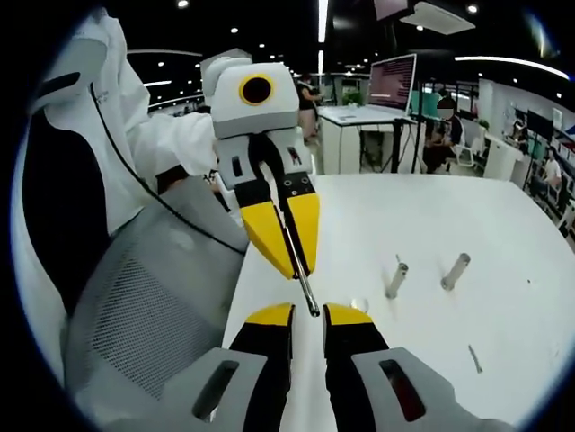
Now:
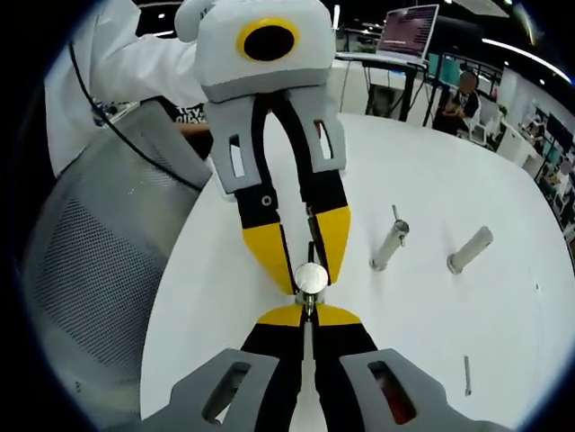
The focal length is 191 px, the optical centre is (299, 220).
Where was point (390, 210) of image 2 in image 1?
[394, 257]
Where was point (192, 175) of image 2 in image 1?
[234, 240]
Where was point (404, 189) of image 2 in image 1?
[403, 236]
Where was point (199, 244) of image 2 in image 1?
[254, 297]
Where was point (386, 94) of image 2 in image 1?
[376, 136]
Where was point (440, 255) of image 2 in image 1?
[435, 280]
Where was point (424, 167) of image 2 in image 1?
[417, 214]
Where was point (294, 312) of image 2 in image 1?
moved
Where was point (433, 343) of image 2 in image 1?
[439, 340]
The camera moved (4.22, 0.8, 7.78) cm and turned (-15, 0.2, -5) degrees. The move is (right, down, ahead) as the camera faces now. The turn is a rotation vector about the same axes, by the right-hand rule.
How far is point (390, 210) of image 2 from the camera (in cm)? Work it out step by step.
In image 1: (394, 257)
Lens distortion: too large to triangulate
Depth by eye ≈ 22.1 cm
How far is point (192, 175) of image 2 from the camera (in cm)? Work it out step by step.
In image 1: (234, 240)
Lens distortion: too large to triangulate
Depth by eye ≈ 25.2 cm
